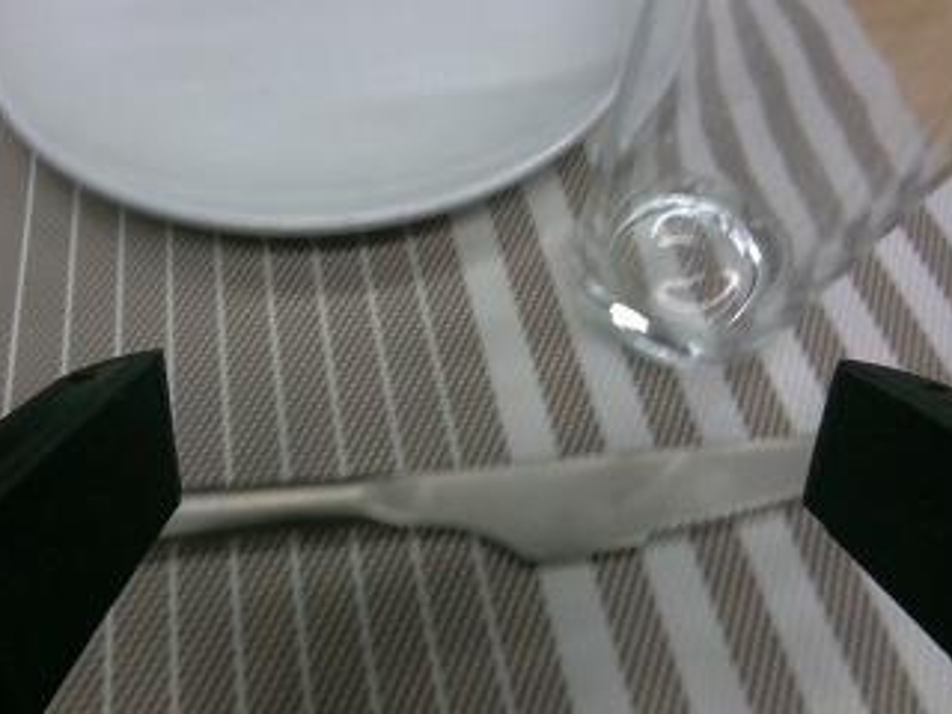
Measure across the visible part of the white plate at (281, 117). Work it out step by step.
True size ≈ 15.2 cm
Edges: (7, 117), (593, 117)
Apparent size = 593 − 7 = 586 px
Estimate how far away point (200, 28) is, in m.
0.20
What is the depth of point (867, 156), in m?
0.19
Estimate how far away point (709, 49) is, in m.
0.21
